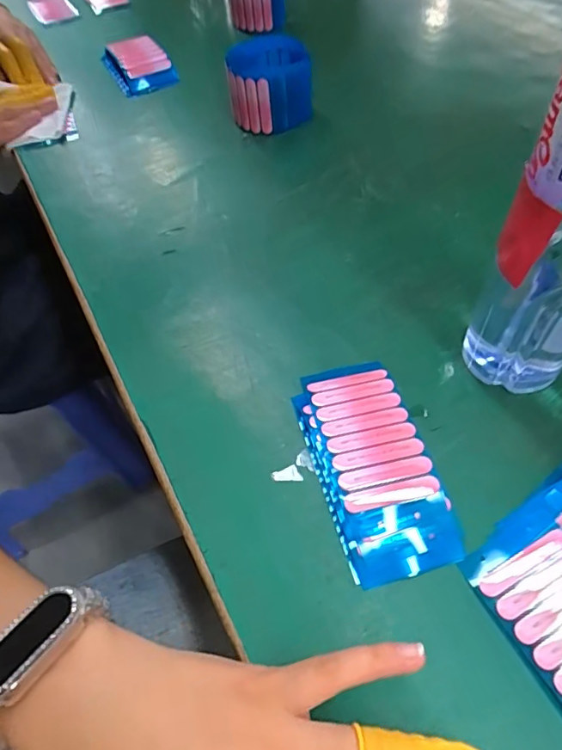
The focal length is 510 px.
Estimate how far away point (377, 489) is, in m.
0.284
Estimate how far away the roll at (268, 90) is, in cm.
50.1
